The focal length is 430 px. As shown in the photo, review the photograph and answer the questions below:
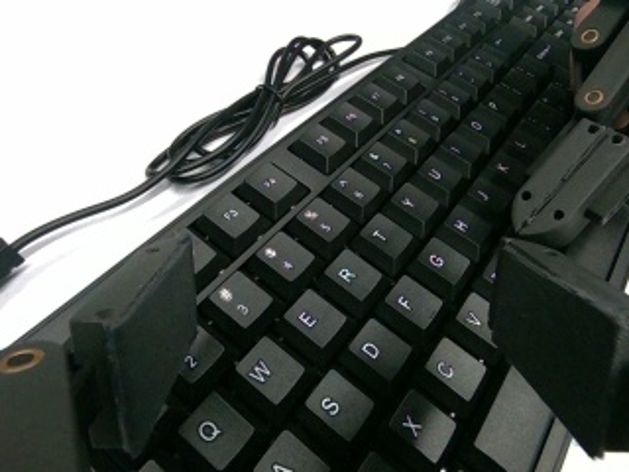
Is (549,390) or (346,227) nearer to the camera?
(549,390)

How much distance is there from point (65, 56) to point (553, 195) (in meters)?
0.224

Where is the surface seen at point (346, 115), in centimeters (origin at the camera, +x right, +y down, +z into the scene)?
(1.3, -4.8, 17.0)

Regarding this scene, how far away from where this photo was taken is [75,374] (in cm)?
6.0

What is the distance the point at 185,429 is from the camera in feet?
0.325

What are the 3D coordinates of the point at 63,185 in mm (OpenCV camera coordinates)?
(-96, -19, 160)

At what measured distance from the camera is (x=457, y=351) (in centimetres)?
12.0

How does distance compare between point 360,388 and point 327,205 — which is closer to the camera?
point 360,388

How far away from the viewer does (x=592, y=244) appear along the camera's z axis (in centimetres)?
15.3

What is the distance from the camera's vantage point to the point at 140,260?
82mm

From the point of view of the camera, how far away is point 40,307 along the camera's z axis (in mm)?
132

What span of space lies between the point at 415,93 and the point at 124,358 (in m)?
0.167

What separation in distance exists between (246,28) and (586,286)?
227 millimetres

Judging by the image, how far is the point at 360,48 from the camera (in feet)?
0.779

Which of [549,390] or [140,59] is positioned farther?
[140,59]

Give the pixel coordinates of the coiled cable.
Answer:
[254, 109]

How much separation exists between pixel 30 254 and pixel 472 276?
0.148 meters

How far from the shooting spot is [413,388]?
11.4 centimetres
